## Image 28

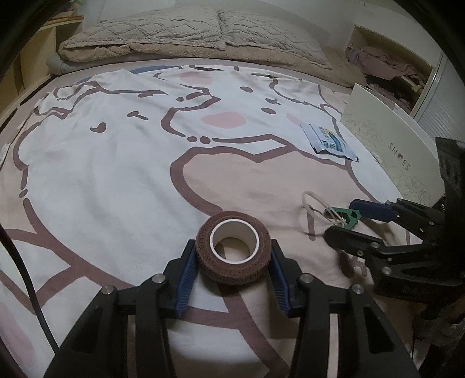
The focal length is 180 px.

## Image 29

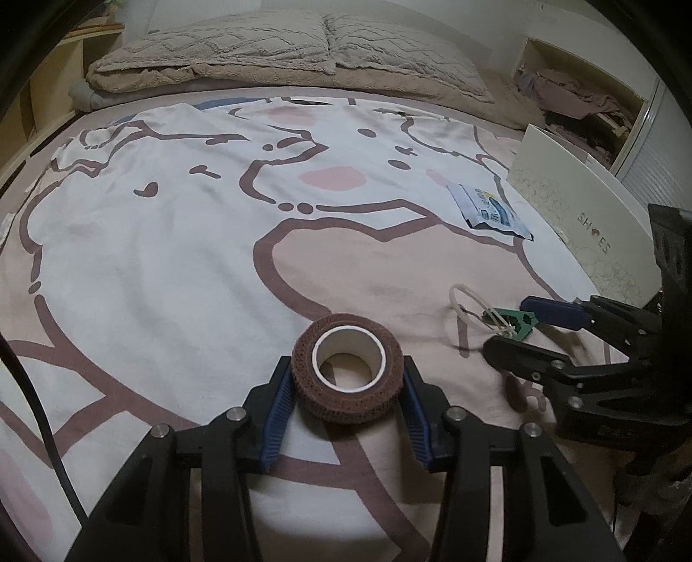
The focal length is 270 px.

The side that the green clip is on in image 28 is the right.
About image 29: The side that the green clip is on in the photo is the right.
